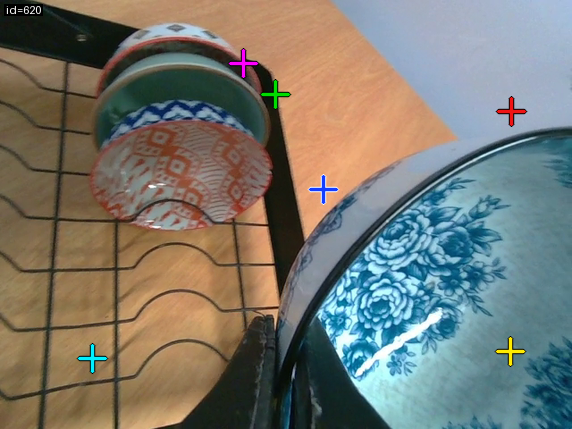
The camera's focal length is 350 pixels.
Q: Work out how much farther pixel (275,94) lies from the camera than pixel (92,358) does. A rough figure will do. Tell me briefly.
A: 3 inches.
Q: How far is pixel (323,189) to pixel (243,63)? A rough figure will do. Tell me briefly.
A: Around 7 inches.
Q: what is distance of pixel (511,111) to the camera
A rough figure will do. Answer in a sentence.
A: The camera is 22 inches from pixel (511,111).
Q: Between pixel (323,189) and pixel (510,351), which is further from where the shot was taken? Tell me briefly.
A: Pixel (323,189), I'd say.
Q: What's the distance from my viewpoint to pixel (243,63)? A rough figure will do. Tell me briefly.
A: Approximately 10 inches.
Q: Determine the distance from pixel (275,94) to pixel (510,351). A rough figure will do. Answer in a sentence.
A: It comes to 10 inches.
